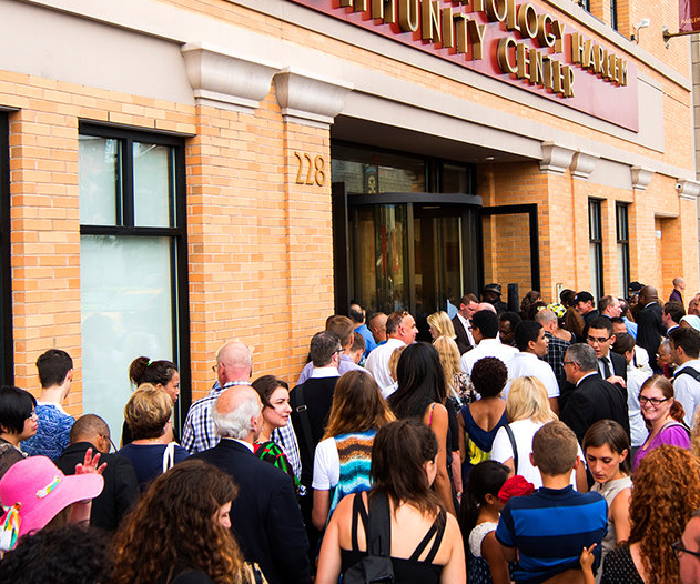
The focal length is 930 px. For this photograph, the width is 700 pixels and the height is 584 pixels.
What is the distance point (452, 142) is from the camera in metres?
12.9

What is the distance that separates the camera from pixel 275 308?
29.2ft

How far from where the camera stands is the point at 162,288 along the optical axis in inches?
311

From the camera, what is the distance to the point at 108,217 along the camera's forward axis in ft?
24.1

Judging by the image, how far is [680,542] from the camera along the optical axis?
11.3 feet

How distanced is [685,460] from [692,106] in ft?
72.4

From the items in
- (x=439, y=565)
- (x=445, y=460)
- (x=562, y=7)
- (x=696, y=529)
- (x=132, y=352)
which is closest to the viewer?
(x=696, y=529)

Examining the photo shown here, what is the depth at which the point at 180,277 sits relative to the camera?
803 cm

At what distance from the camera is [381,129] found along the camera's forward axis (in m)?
11.5

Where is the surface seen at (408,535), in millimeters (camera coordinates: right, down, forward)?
(235, 955, 3740)

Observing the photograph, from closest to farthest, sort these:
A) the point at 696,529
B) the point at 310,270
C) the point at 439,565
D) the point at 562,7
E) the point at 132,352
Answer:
the point at 696,529 → the point at 439,565 → the point at 132,352 → the point at 310,270 → the point at 562,7

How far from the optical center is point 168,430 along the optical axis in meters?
5.23

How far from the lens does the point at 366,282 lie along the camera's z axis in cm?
1213

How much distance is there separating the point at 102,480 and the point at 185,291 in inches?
148

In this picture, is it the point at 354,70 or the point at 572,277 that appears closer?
the point at 354,70

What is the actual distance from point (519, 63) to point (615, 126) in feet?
16.8

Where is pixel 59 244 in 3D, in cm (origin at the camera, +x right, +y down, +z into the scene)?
(-205, -34, 666)

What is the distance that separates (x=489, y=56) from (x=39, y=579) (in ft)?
37.6

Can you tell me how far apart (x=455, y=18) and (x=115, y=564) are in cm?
998

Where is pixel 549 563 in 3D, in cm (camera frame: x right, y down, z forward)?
(85, 114, 399)

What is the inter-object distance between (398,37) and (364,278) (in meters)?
3.11

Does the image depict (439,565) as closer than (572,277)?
Yes

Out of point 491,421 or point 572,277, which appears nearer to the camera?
point 491,421
